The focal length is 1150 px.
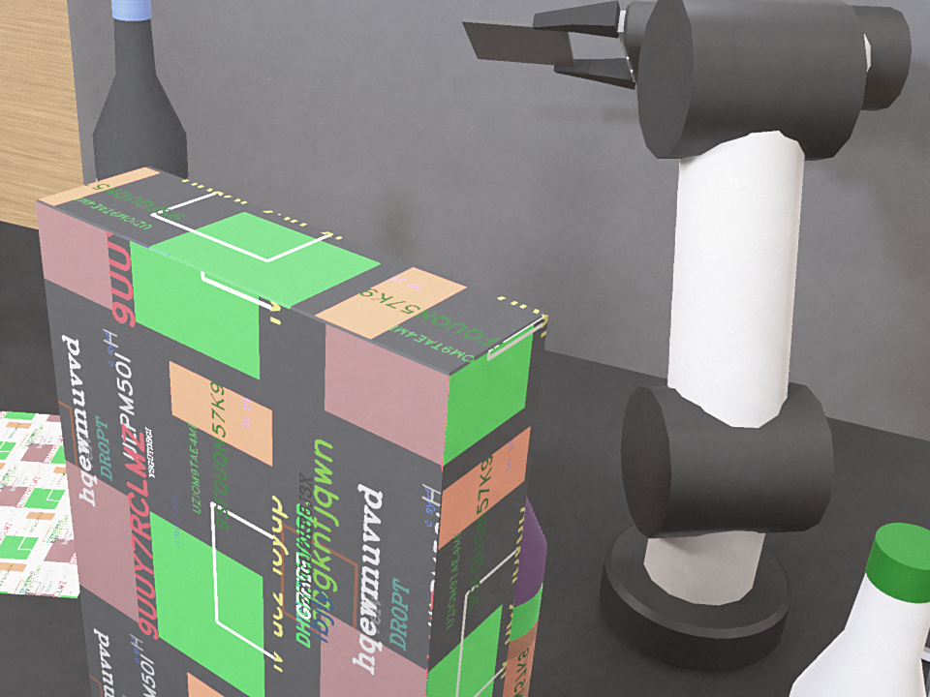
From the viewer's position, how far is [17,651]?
2.259ft

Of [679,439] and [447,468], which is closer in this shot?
[447,468]

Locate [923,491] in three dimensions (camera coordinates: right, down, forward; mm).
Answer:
(364, 113, 910)

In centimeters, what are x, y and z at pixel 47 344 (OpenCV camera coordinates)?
(-36.9, -0.4, 101.6)

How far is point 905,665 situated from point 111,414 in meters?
0.35

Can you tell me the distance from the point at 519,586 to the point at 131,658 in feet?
0.63

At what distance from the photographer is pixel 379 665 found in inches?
17.22

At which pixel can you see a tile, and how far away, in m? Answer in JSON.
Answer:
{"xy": [518, 43], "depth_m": 1.120}

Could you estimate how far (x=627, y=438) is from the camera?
731 mm

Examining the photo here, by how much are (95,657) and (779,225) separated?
43.4 cm

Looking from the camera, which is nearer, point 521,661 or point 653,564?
point 521,661

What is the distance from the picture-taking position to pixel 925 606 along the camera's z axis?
0.46 metres

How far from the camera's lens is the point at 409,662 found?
1.397 ft

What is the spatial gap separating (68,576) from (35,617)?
0.04 meters

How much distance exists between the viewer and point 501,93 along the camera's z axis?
1349 mm

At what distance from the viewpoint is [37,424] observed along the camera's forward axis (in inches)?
35.55

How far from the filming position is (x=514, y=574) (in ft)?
1.50
